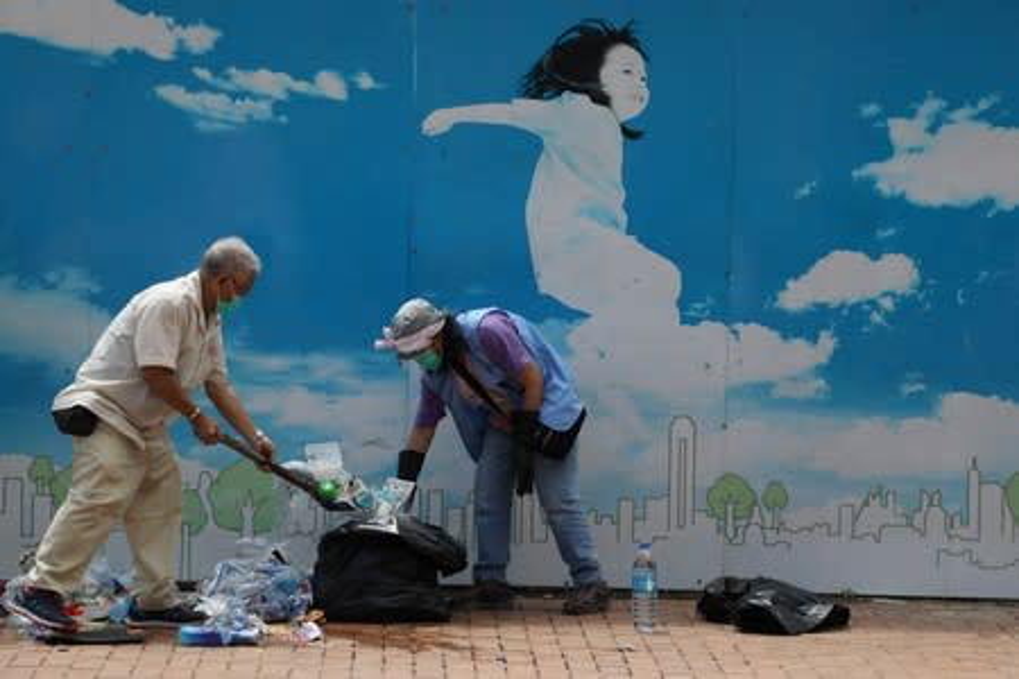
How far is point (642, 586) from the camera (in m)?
7.992
